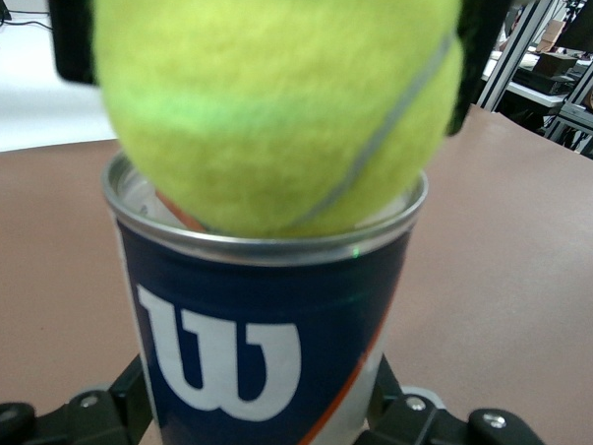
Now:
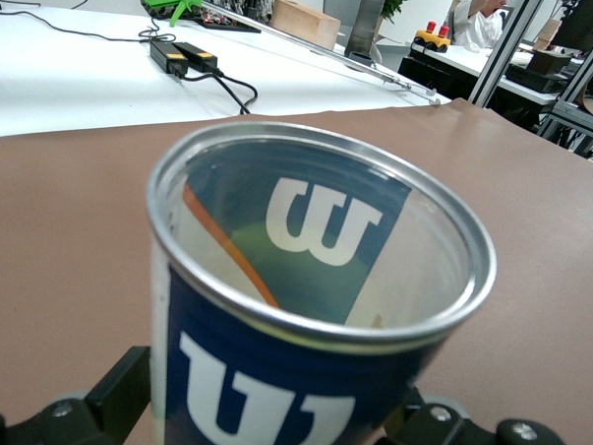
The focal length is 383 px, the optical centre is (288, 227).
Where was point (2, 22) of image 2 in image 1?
[12, 32]
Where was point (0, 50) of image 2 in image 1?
[10, 62]
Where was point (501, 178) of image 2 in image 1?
[514, 184]
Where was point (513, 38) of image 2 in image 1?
[523, 42]
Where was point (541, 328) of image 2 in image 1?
[566, 339]
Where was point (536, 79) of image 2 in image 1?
[542, 81]
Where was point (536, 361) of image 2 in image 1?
[564, 374]
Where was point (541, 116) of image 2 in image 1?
[546, 118]
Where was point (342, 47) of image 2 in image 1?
hidden
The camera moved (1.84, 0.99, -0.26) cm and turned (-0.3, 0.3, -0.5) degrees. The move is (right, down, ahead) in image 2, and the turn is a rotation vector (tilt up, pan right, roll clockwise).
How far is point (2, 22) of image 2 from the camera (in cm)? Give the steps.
In image 1: (12, 32)
Lens distortion: small
Corrected for the turn = (12, 32) rotated by (0.3, -0.3, 0.5) degrees = (10, 26)
Shift in x = 10 - 2 = 8 px, too small to triangulate
Estimated depth ~ 74.5 cm
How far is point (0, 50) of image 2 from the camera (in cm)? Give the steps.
In image 1: (10, 62)
Lens distortion: small
Corrected for the turn = (10, 62) rotated by (0.3, -0.3, 0.5) degrees = (8, 57)
Shift in x = 8 - 0 = 8 px, too small to triangulate
Estimated depth ~ 63.4 cm
